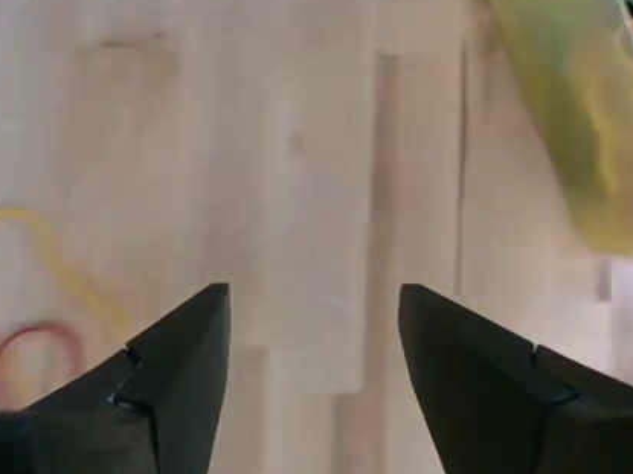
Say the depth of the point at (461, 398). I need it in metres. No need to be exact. About 0.08 m.
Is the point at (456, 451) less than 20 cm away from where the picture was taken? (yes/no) Yes.
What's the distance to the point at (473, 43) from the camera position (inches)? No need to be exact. About 10 in.
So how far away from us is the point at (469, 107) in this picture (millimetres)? About 243 mm.
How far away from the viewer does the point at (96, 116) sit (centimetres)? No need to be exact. About 20 cm.
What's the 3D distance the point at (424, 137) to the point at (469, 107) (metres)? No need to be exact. About 0.03 m.
